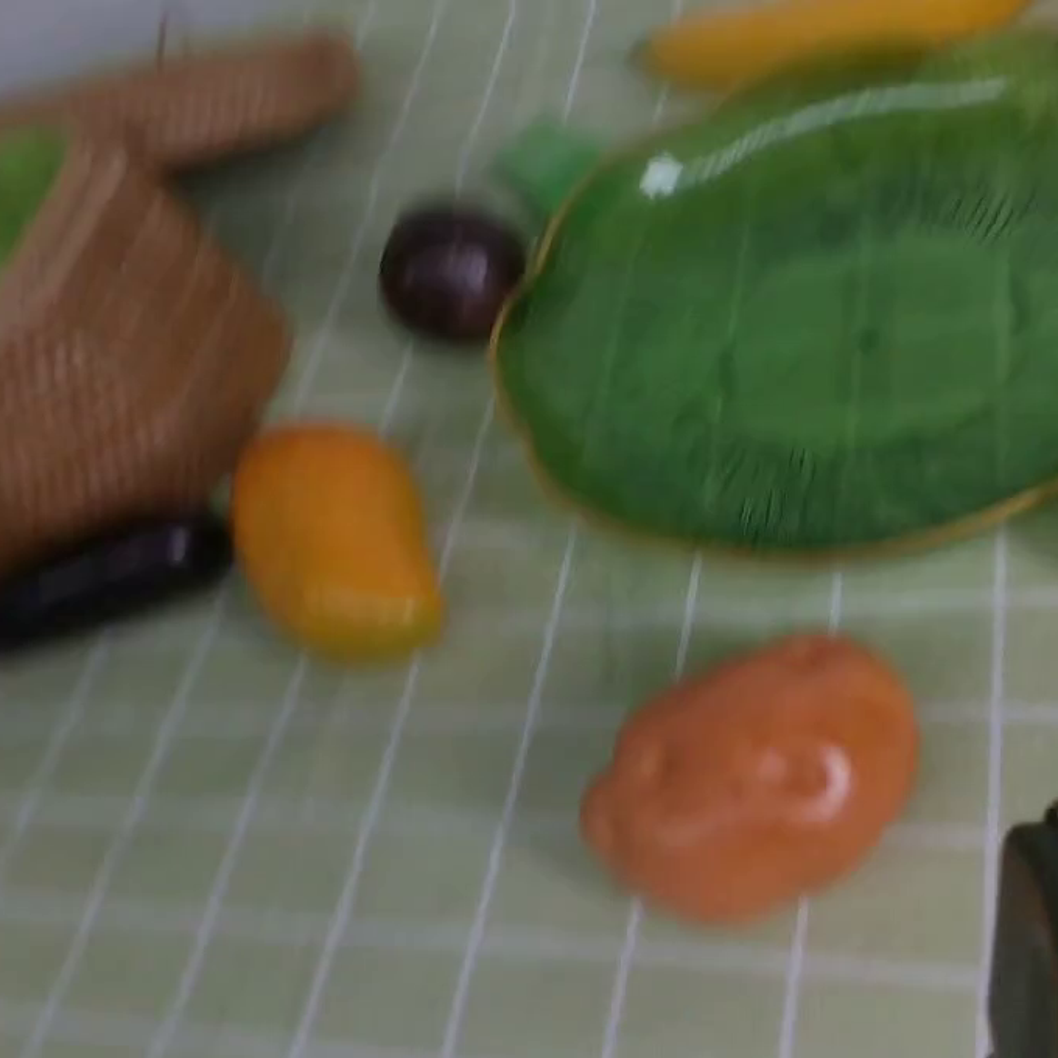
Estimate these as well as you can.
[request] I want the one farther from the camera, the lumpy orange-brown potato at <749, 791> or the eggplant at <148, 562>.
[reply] eggplant
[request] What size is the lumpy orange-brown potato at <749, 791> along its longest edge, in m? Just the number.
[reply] 0.09
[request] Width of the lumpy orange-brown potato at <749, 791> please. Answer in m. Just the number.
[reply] 0.06
